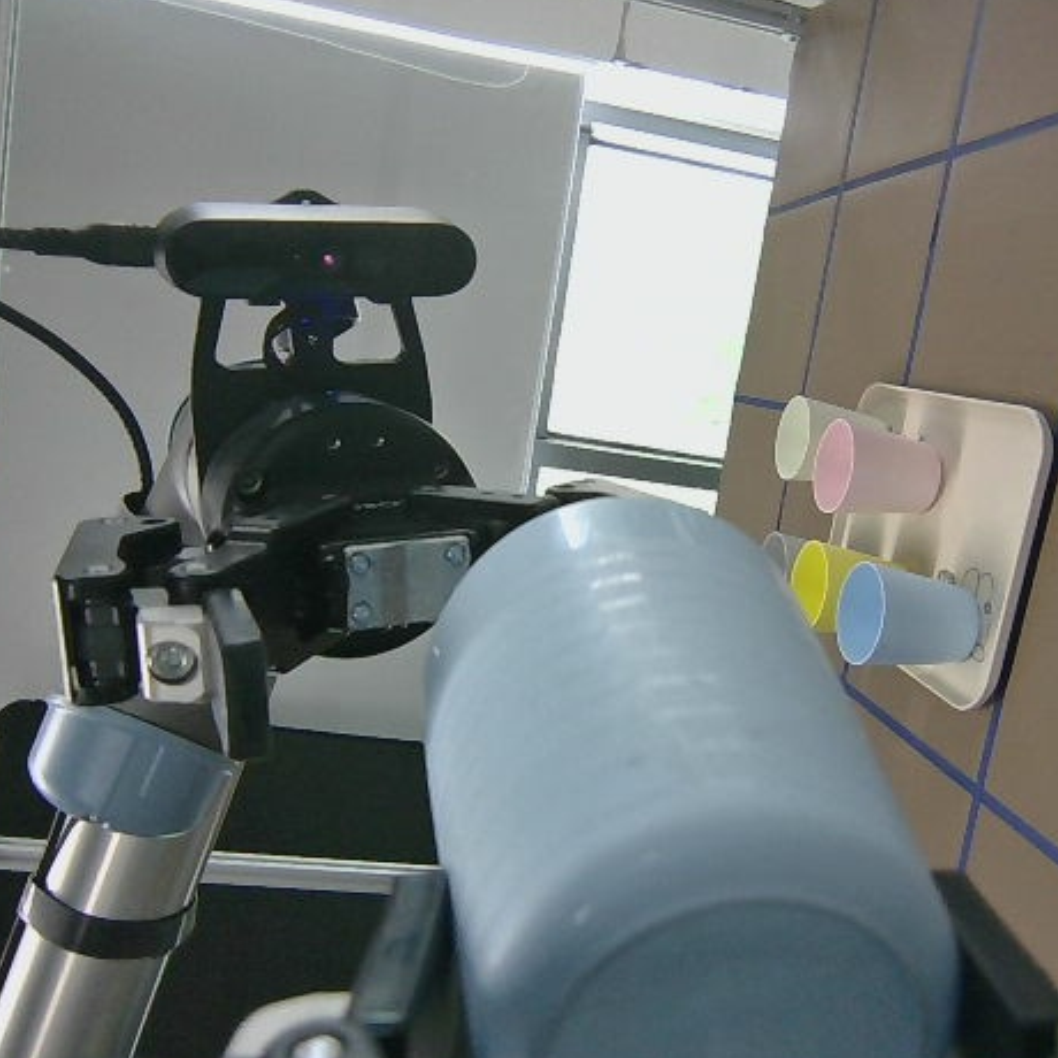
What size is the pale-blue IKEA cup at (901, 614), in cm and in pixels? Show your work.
Physical size ≈ 10.2 cm
Edges: (838, 614), (980, 614)
Apparent size = 980 - 838 = 142 px
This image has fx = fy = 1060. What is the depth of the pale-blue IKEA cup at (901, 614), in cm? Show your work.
Distance = focal length · physical size / apparent size = 1060 · 10.2 / 142 = 76.1 cm
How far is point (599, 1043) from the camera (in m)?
0.11
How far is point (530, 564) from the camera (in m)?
0.16
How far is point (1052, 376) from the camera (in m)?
0.73
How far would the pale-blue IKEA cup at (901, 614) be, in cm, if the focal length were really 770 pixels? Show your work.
Distance = focal length · physical size / apparent size = 770 · 10.2 / 142 = 55.3 cm
